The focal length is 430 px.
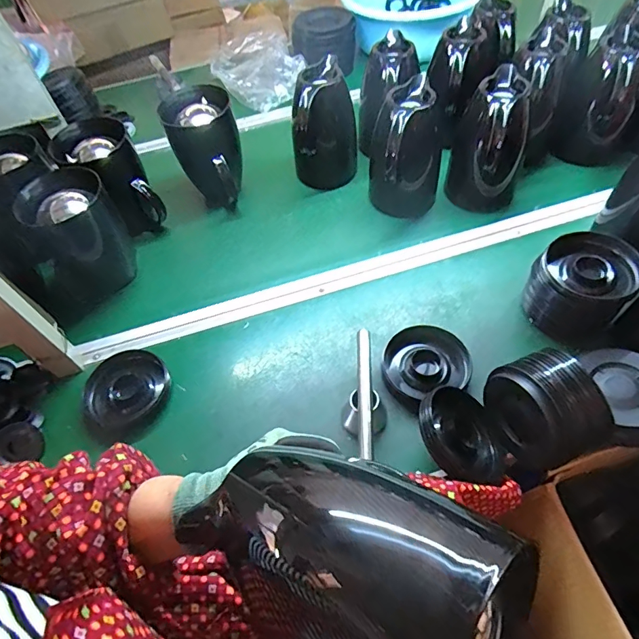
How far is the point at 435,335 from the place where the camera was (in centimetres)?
64.6

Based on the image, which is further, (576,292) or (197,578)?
(576,292)

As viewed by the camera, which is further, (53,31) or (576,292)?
(53,31)

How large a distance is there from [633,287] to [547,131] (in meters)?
0.42

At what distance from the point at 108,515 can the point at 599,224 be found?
80.9 cm

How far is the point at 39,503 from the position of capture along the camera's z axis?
1.062 ft

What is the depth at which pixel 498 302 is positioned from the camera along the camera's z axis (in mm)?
692

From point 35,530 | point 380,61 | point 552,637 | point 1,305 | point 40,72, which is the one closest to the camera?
point 35,530

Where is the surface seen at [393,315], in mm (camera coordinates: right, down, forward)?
(120, -6, 702)

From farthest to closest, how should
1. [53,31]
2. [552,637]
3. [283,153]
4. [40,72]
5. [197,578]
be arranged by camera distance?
[53,31] → [40,72] → [283,153] → [552,637] → [197,578]

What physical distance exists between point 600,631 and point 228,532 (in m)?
0.47

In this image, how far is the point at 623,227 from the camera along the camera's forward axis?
68.2 cm

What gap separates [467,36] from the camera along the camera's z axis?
0.81 metres

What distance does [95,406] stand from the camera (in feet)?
2.02

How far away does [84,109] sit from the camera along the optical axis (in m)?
0.99

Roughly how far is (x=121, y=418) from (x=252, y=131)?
0.72m

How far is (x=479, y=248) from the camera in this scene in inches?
30.76

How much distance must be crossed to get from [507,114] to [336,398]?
0.51 m

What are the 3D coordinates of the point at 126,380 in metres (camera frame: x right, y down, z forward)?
(-0.289, 0.091, 0.646)

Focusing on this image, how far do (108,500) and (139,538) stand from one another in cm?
3.7

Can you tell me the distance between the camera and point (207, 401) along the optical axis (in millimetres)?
637

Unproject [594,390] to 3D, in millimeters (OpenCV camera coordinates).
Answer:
(314, 81, 497)

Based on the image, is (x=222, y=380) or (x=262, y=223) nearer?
(x=222, y=380)
